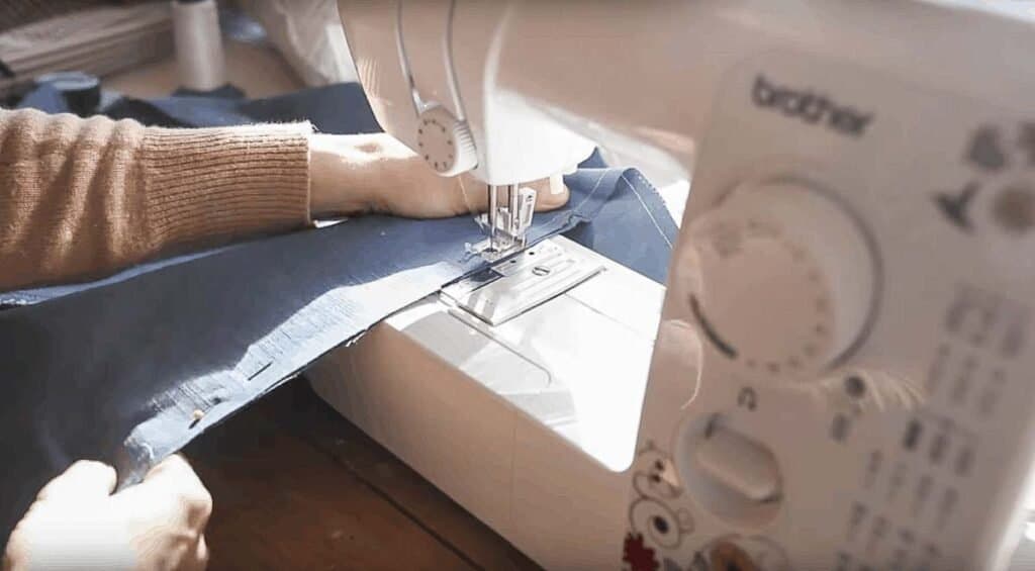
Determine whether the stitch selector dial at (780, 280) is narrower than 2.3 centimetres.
No.

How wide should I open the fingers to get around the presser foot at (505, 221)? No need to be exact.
roughly 2 centimetres

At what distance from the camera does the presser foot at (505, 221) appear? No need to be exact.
Its depth is about 61 centimetres.

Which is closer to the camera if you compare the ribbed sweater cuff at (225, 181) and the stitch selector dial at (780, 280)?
Should be the stitch selector dial.

